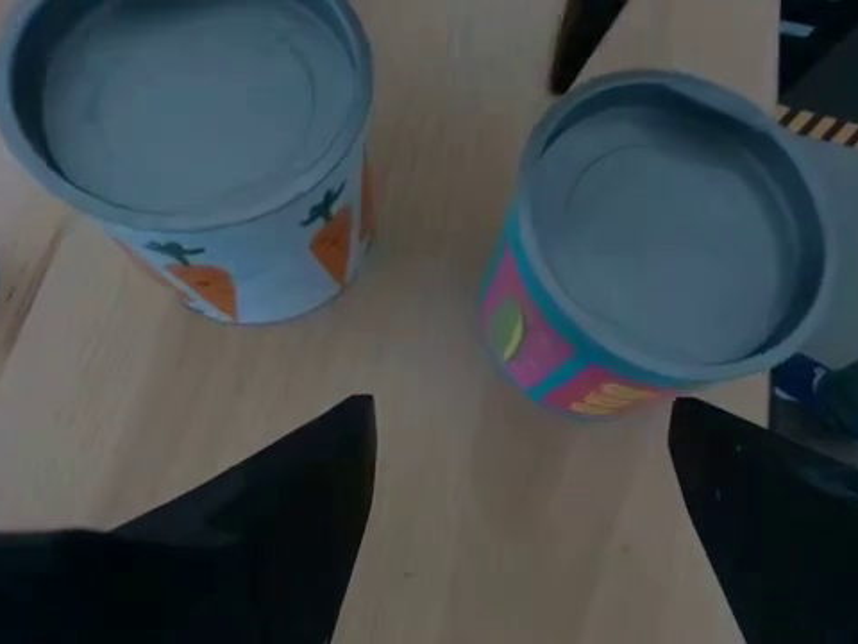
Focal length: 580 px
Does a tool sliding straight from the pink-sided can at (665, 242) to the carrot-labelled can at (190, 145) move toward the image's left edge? yes
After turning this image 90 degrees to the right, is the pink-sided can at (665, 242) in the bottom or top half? bottom
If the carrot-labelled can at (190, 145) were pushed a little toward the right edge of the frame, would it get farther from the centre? no
